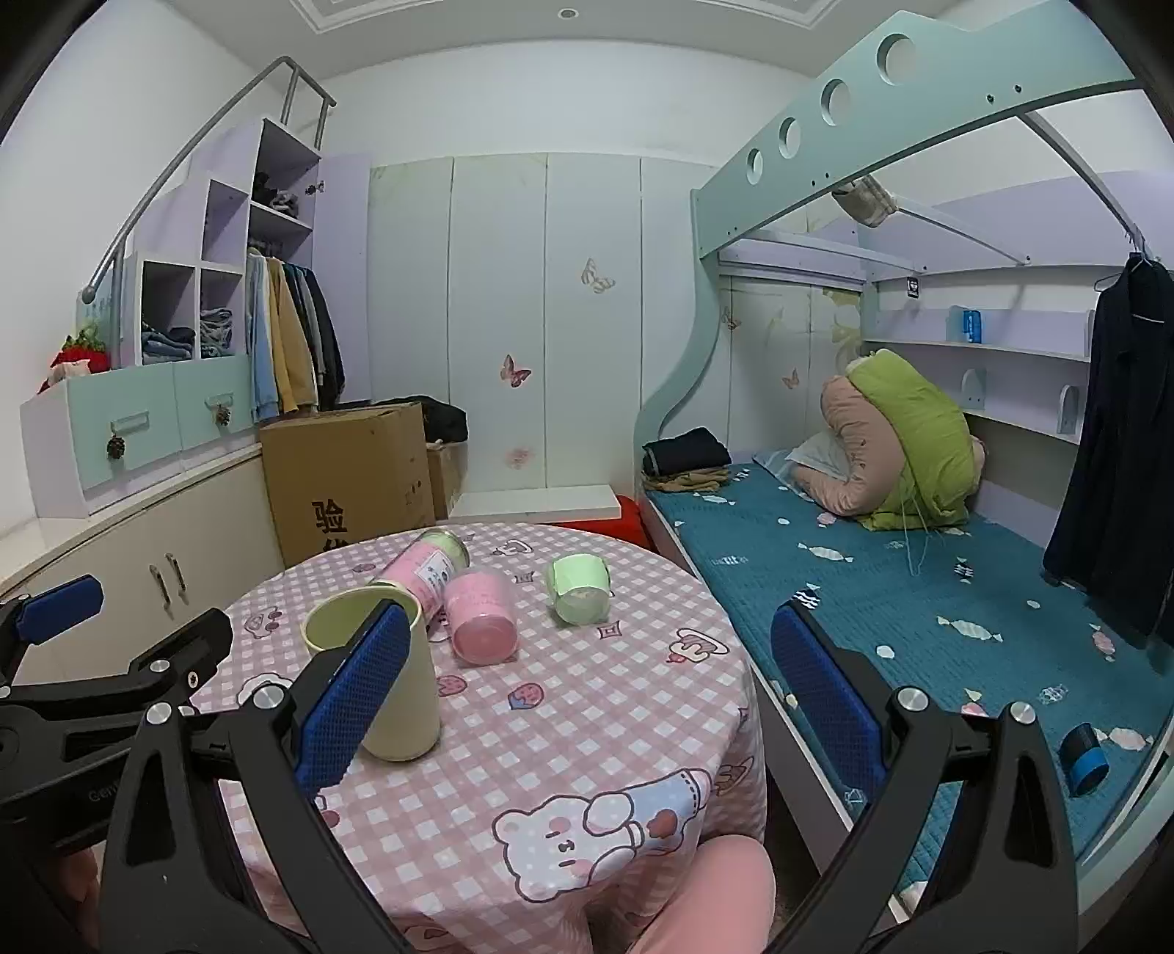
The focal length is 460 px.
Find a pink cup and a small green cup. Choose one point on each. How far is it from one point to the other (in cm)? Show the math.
Pink cup: pixel (480, 617), depth ~ 34.2 cm
Small green cup: pixel (579, 586), depth ~ 39.6 cm
Difference across the image ~ 7.9 cm
Depth difference = 39.6 - 34.2 = 5.4 cm
Total distance = sqrt(difference across the image**2 + depth difference**2) = sqrt(7.9**2 + 5.4**2) = 9.6 cm
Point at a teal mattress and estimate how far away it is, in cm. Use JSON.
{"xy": [916, 586], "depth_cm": 87.8}
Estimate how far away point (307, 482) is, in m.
1.11
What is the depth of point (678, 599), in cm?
45.3
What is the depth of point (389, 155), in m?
1.46
